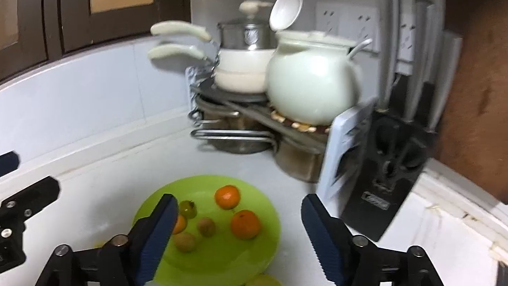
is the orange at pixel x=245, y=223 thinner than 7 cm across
Yes

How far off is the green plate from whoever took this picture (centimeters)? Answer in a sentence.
The green plate has a depth from the camera of 25.0 cm.

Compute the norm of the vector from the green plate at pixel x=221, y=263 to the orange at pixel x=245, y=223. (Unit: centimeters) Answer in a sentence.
The straight-line distance between the green plate at pixel x=221, y=263 and the orange at pixel x=245, y=223 is 6.3 cm.

